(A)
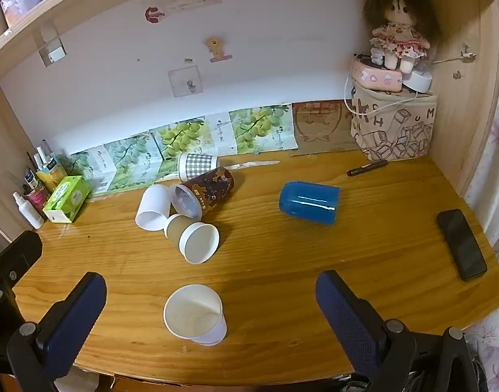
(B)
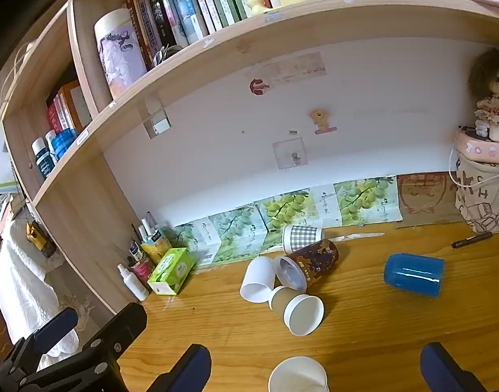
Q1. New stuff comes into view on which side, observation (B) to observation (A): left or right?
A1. right

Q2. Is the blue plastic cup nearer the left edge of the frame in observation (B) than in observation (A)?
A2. no

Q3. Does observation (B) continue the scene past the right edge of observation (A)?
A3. no

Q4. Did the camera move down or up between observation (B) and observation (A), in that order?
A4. down

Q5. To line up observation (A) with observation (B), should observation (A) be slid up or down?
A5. down

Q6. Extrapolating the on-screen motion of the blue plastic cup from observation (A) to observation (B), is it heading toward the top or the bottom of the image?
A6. the bottom

